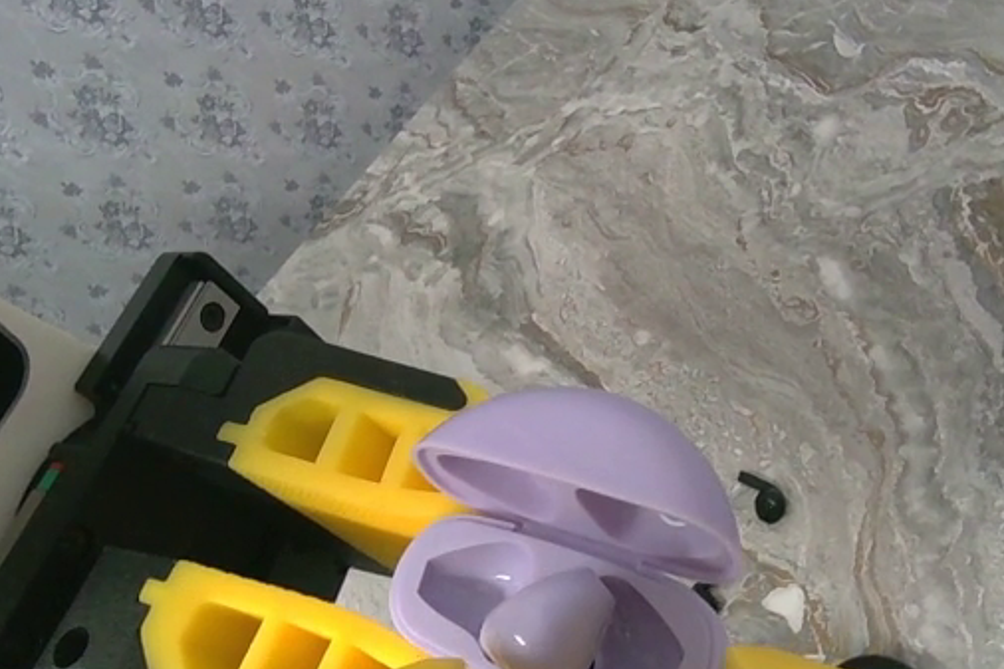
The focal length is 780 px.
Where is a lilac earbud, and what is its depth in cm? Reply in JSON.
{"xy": [540, 632], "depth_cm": 9.5}
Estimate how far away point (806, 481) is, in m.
0.381
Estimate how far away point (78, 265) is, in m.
0.624
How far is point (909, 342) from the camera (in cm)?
38.9
